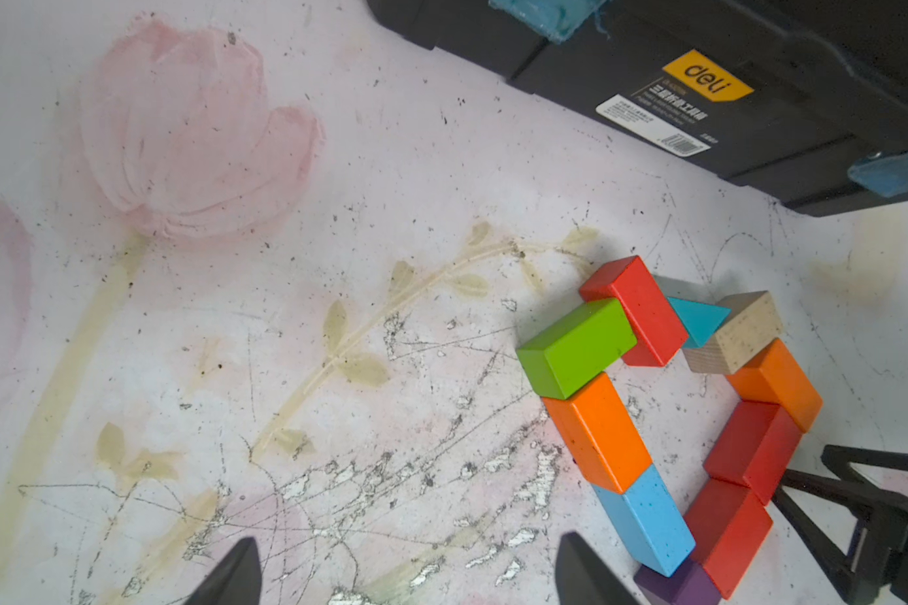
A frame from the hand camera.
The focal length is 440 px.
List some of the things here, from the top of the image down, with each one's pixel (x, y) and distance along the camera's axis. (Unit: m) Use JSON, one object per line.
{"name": "blue block", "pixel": [701, 320], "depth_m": 0.278}
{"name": "natural wood block", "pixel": [754, 321], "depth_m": 0.292}
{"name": "red block", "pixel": [660, 333], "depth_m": 0.266}
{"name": "green block", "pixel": [558, 362], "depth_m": 0.243}
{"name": "orange block", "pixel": [773, 376], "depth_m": 0.295}
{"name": "orange block", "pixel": [594, 424], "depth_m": 0.247}
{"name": "blue block", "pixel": [646, 519], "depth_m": 0.254}
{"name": "red block", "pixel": [728, 524], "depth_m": 0.274}

